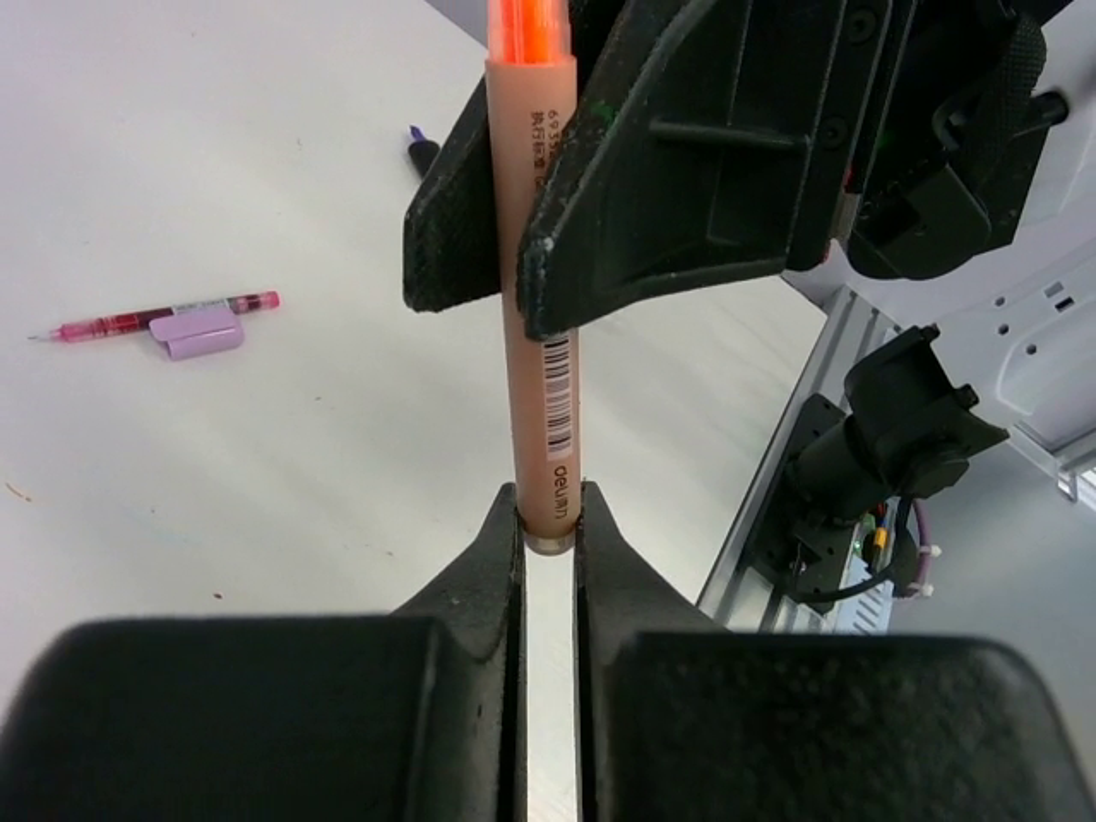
Should the camera swing right or left to carry the lilac cap at (202,333) away from the centre of the view?
Right.
Would the pink pen at (124,324) be right of centre in a horizontally flipped copy of this image?
Yes.
